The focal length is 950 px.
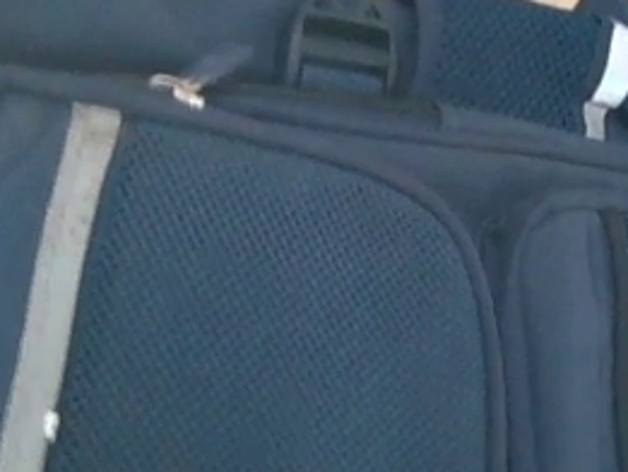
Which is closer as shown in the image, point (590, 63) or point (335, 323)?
point (335, 323)

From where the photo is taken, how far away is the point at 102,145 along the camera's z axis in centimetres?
18.9

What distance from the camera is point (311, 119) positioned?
232mm

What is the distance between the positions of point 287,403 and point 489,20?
138 mm

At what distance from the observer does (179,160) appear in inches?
7.74

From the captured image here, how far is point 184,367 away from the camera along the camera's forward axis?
189 mm

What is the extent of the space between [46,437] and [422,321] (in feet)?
0.28

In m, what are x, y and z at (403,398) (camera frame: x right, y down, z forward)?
(0.020, 0.035, 0.207)

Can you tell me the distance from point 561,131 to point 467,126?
3.3 cm

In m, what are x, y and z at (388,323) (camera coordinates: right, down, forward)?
(0.017, 0.019, 0.210)

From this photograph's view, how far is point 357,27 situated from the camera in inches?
10.06

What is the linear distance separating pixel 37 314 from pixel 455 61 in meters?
0.15

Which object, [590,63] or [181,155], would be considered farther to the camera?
[590,63]

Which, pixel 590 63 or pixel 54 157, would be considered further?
pixel 590 63

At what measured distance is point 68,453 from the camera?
0.574 feet

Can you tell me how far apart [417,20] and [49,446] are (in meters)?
0.15

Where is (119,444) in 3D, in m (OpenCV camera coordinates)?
(-0.036, 0.039, 0.180)

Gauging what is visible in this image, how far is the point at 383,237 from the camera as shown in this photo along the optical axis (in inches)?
8.45

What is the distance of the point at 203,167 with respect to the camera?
0.20 m

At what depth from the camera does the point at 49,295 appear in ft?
0.58

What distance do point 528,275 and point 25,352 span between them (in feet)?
0.41
